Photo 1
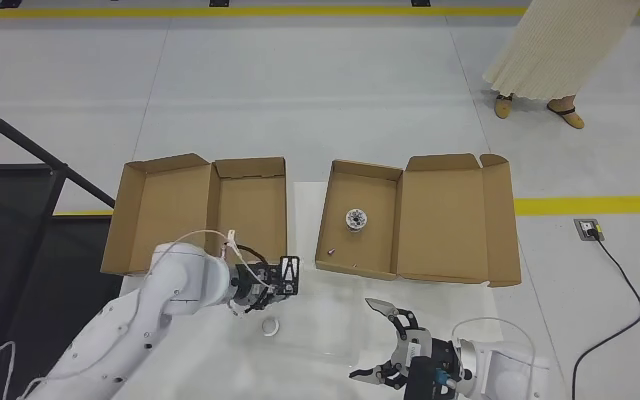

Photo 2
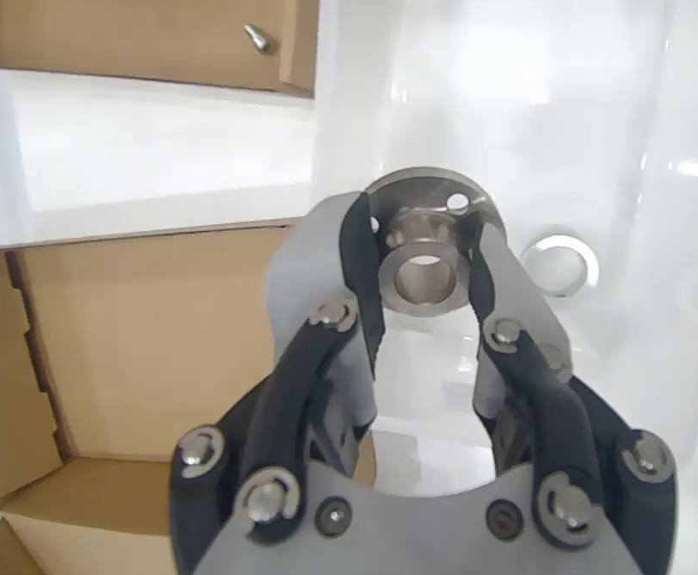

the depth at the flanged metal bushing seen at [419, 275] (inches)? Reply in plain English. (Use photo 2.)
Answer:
The camera is 5 inches from the flanged metal bushing seen at [419, 275].
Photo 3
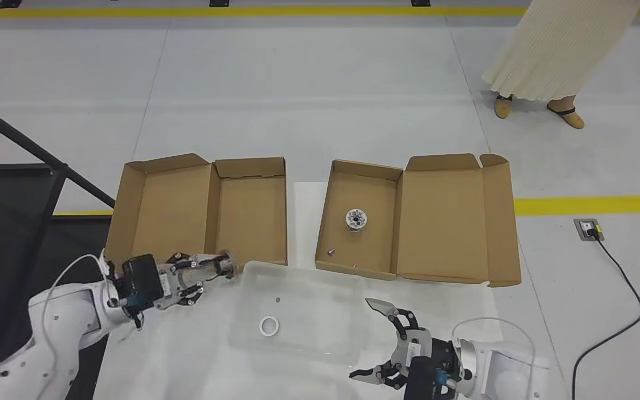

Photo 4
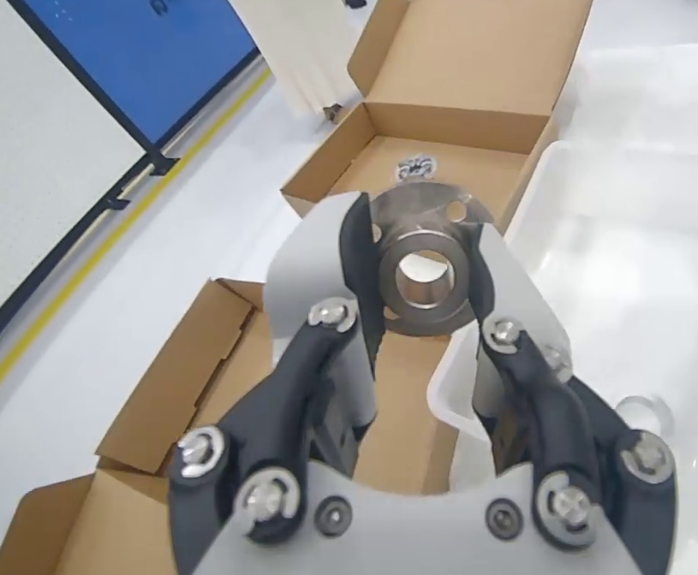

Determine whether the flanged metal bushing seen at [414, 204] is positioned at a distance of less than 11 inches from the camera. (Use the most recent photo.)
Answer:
Yes
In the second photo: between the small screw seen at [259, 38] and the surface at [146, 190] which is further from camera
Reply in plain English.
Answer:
The surface at [146, 190] is farther.
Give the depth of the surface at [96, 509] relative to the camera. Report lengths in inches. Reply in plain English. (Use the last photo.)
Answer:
I'd estimate 16 inches.
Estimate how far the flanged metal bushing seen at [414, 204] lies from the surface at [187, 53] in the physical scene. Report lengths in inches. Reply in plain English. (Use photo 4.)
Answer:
Close to 89 inches.
